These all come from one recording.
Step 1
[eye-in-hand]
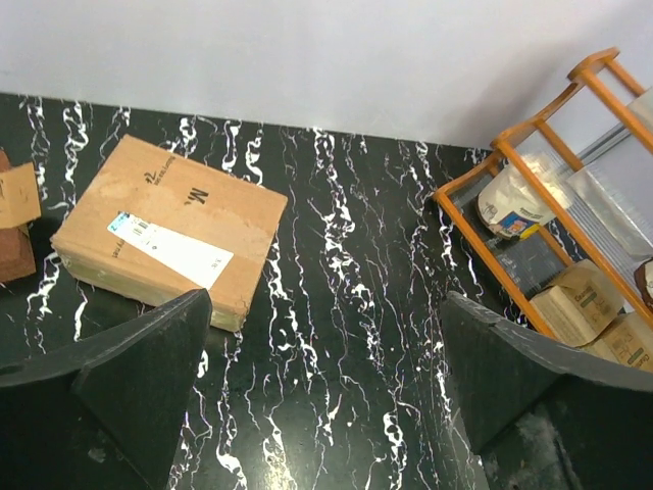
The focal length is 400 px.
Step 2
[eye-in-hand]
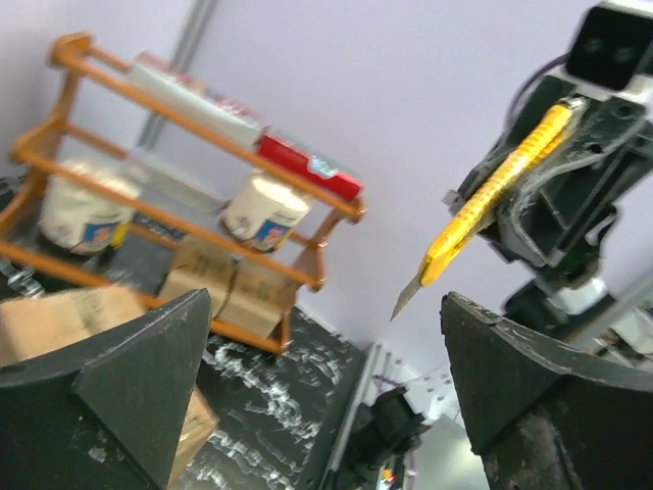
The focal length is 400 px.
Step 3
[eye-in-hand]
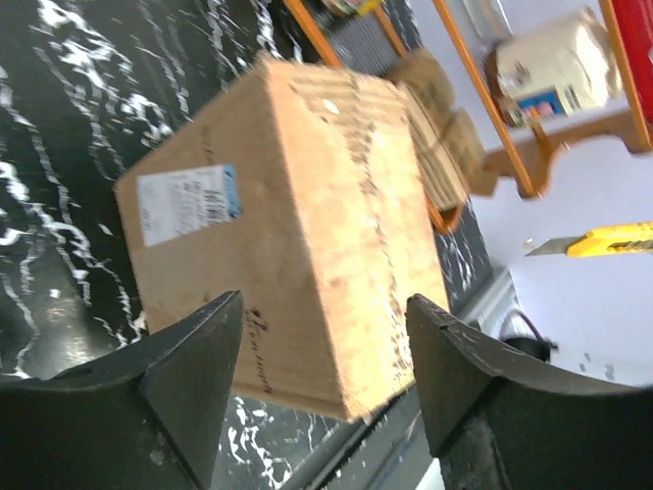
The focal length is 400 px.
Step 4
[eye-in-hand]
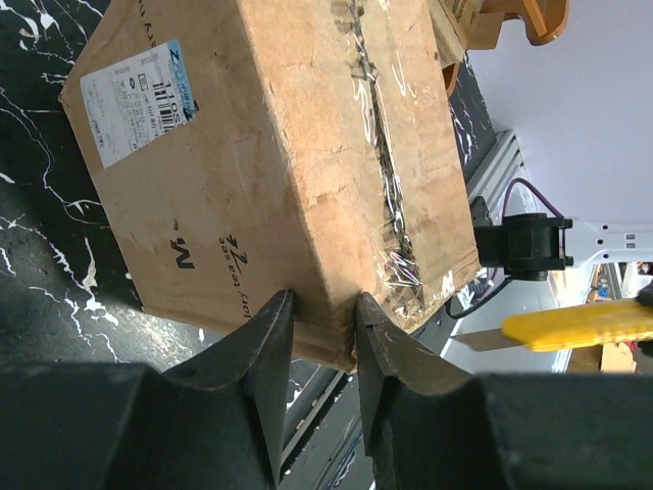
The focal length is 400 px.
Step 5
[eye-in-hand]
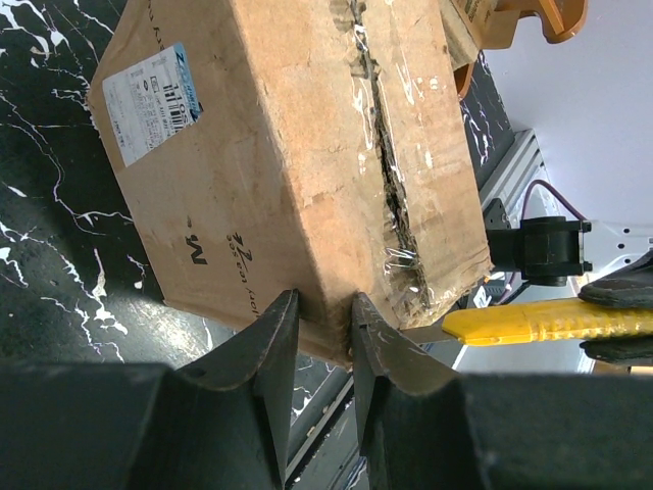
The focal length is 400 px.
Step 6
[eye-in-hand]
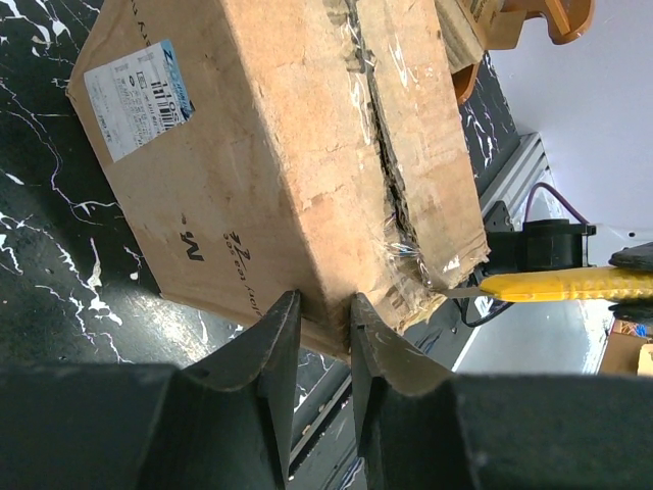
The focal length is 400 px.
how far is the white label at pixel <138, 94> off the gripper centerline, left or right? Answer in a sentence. Compared with the fingertips, the white label at pixel <138, 94> sits off to the side by 0.079m to the left.
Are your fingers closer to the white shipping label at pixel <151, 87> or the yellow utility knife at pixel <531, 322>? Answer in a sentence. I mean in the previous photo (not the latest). For the white shipping label at pixel <151, 87> versus the yellow utility knife at pixel <531, 322>, the item nearer the tool tip is the yellow utility knife.
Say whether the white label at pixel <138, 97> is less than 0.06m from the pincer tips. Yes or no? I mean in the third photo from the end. no
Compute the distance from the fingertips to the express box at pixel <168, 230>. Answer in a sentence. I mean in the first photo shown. From the end effector fingertips to the express box at pixel <168, 230> it is 0.356m.
